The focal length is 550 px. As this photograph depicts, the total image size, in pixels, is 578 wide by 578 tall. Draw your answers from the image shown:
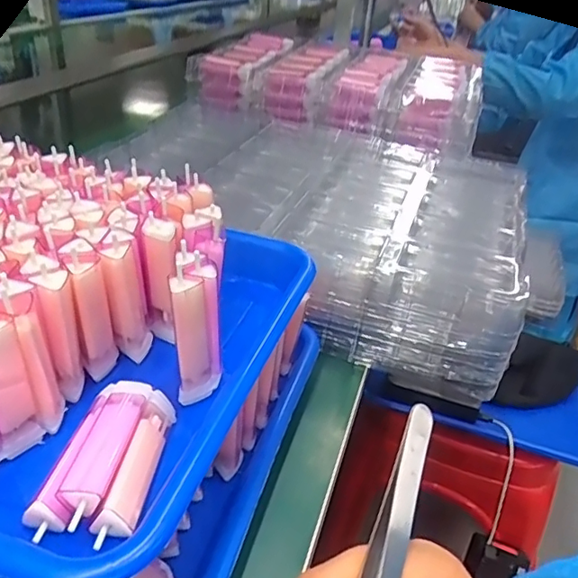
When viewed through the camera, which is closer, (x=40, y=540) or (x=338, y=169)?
(x=40, y=540)

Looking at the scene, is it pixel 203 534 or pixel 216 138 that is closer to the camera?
pixel 203 534

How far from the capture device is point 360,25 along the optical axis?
5.318ft

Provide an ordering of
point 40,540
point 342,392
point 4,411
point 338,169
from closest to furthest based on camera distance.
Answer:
point 40,540 → point 4,411 → point 342,392 → point 338,169

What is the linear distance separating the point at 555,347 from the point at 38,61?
73.42 inches

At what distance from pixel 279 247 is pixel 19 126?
1.940m

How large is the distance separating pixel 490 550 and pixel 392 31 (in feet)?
5.630

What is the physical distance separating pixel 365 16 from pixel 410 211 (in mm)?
1254

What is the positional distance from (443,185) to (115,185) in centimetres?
35.6

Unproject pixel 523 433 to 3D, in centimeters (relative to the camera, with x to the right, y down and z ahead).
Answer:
(31.0, 19.1, 72.7)

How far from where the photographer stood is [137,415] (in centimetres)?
24.3

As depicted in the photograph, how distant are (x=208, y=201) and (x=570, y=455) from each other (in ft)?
2.010

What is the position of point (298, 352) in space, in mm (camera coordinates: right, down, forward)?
(7, 48, 413)

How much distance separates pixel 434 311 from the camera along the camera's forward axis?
0.401 m

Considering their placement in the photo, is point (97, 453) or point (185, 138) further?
point (185, 138)

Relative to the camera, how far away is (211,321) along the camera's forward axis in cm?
26.3

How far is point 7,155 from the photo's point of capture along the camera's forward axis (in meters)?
0.354

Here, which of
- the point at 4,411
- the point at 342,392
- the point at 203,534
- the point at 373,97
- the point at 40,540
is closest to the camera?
the point at 40,540

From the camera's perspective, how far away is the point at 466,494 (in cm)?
77.5

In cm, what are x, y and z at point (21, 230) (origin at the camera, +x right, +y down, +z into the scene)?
(-13.3, -2.9, 27.4)

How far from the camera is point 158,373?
0.306m

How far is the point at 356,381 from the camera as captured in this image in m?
0.437

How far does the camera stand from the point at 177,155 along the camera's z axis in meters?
0.597
